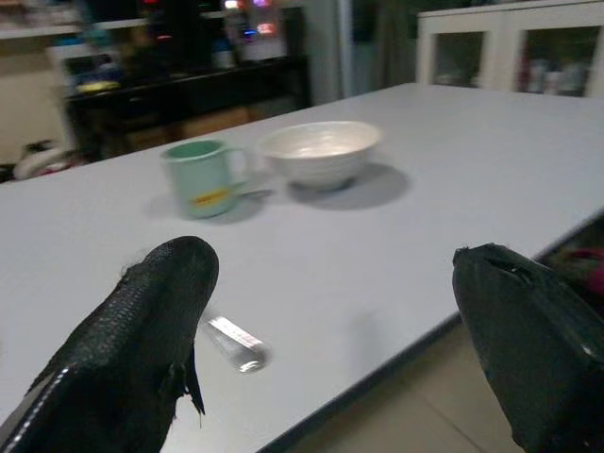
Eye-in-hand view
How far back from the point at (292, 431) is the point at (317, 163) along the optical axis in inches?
about 8.4 inches
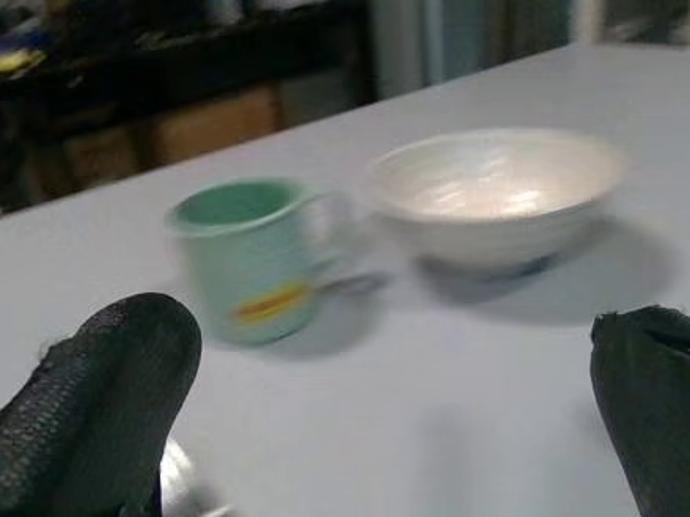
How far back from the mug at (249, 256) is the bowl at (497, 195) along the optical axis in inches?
about 4.5 inches
